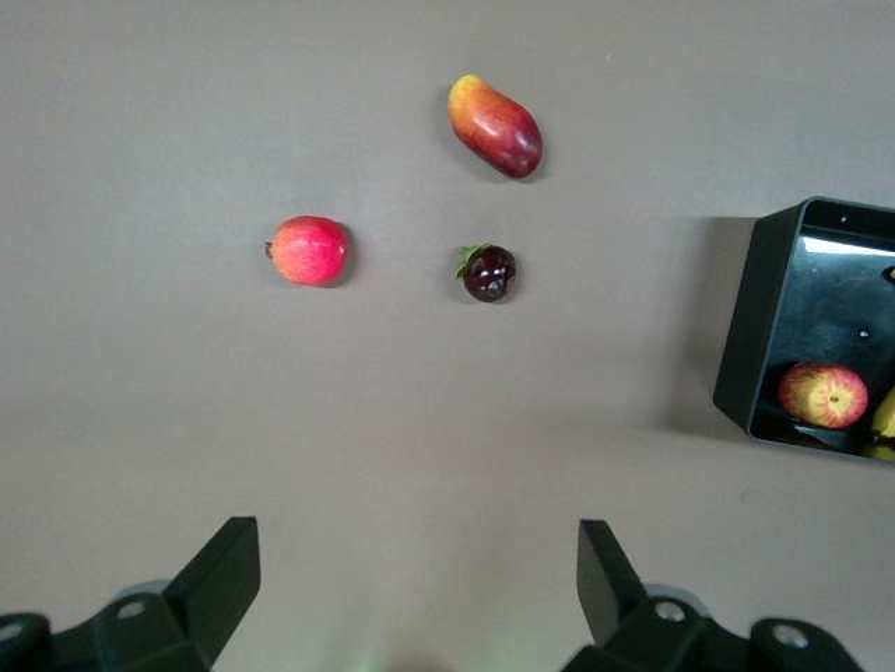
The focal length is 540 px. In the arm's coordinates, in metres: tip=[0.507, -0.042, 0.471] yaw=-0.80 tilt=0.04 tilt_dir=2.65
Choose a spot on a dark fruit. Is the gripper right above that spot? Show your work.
Dark fruit: pixel (485, 269)
Going straight down, the gripper lands at: (460, 354)
Gap right in the image ≈ 0.030 m
Gap up in the image ≈ 0.097 m
Image right, in the arm's axes = (cos(yaw), sin(yaw)) = (cos(-0.80), sin(-0.80)) = (0.697, -0.717)
Image up, in the arm's axes = (-sin(yaw), cos(yaw)) = (0.717, 0.697)
Move = gap right × image right + gap up × image up = 0.030 × (0.697, -0.717) + 0.097 × (0.717, 0.697) = (0.090, 0.046) m
New position = tip + move = (0.507, -0.042) + (0.090, 0.046) = (0.597, 0.004) m
Distance to move = √(0.090² + 0.046²) = 0.101 m
Lined up (within 0.02 m)? 0.101 ≥ 0.02, so no
